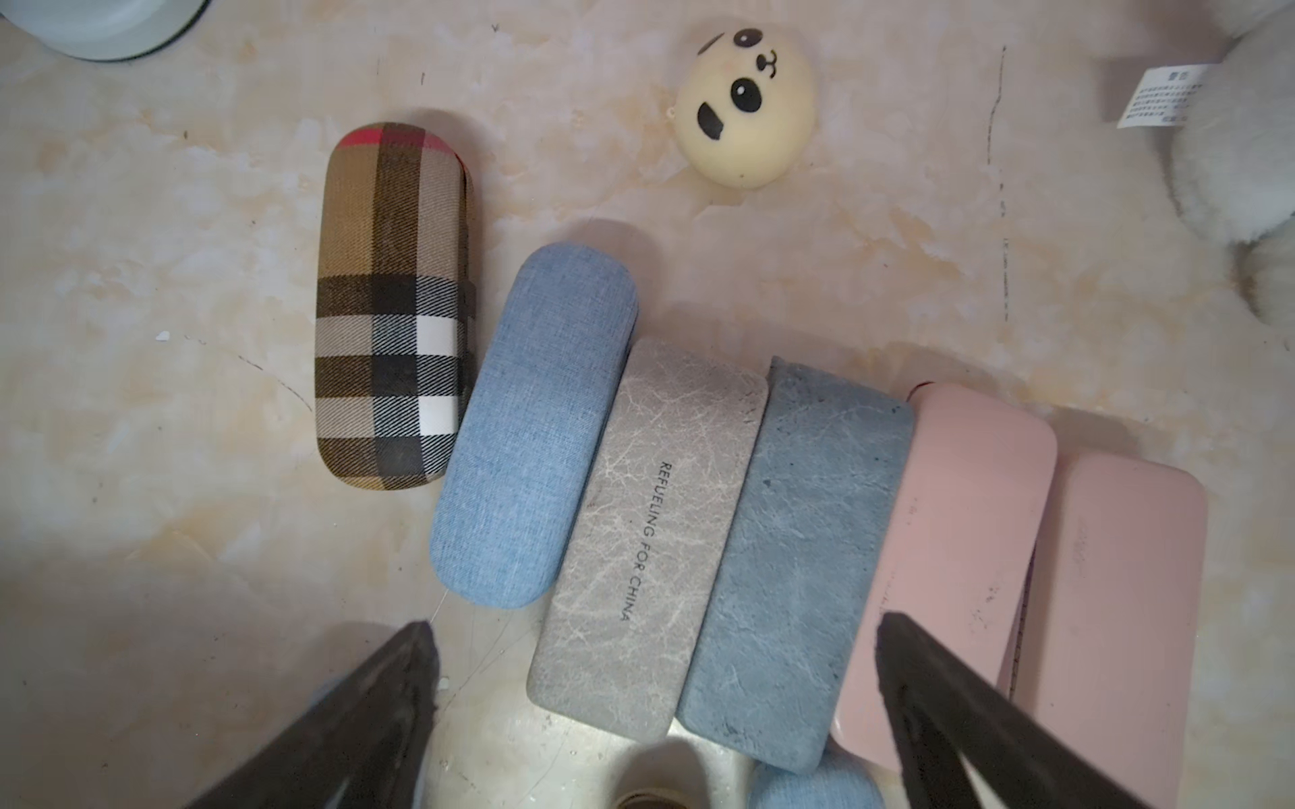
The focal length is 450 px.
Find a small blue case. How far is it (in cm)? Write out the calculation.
Position in the image: (555, 358)
Edge pixels: (469, 405), (596, 446)
Size in pixels = √((596 - 469)² + (446 - 405)²) = 133 px
Real size ≈ 6.0 cm
Distance = focal length × real size / size in pixels = 450 × 6.0 / 133 = 20.3 cm
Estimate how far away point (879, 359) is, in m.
0.247
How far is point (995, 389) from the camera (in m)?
0.247
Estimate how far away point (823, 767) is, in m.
0.205
